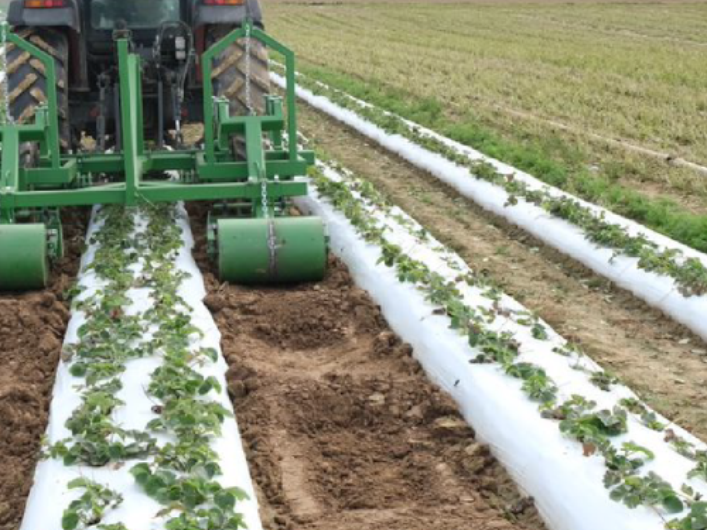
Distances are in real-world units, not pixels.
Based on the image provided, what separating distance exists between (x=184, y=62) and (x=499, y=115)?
6760 millimetres

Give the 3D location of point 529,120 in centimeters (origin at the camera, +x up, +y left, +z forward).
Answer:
(172, -210, 1478)

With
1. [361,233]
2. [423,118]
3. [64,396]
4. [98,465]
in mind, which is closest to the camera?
[98,465]

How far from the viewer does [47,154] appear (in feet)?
26.7

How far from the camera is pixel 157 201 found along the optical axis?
7.72 meters

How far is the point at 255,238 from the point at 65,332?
4.59 feet

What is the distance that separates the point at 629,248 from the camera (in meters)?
8.01

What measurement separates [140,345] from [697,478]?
2.70 m

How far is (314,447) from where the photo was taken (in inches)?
206

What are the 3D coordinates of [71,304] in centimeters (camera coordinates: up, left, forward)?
(-23, 168, 698)

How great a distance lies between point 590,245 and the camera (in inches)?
329

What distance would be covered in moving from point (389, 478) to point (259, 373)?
122 centimetres

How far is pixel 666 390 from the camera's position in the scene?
593cm

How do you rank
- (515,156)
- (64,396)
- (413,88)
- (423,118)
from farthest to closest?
(413,88) > (423,118) > (515,156) > (64,396)

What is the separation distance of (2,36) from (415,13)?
1381 inches

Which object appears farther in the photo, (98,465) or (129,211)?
(129,211)

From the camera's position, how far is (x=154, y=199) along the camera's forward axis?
7.79 metres

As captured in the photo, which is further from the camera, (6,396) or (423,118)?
(423,118)

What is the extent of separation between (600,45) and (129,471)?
23.7 metres

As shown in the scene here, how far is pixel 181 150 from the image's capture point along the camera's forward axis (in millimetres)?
9027

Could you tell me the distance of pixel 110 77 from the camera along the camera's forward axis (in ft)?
30.4

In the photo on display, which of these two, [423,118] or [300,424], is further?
[423,118]

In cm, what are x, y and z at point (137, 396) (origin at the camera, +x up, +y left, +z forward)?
(-57, 94, 510)
